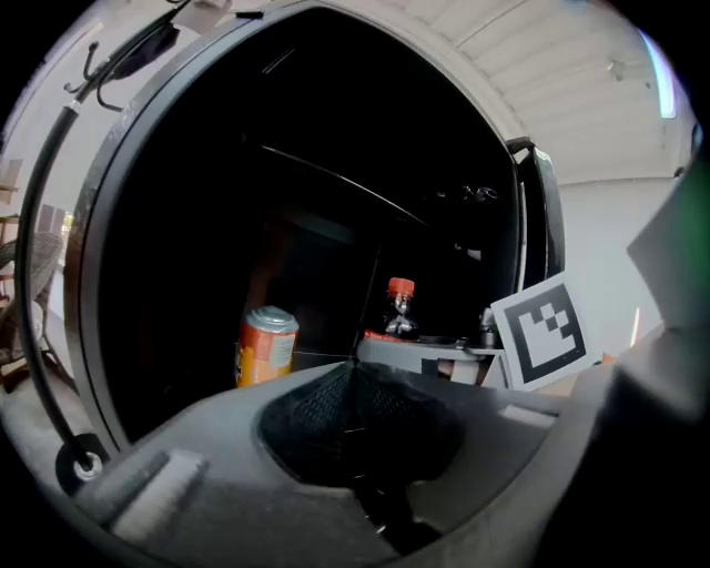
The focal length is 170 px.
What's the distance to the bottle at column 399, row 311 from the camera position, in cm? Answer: 18.0 cm
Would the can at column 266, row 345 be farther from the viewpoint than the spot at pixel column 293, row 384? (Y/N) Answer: Y
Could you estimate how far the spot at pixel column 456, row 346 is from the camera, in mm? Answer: 119 mm
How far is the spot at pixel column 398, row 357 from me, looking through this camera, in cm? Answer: 12.9 cm
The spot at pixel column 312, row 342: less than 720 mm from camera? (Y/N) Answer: Y
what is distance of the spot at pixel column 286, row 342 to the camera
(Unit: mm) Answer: 167 mm
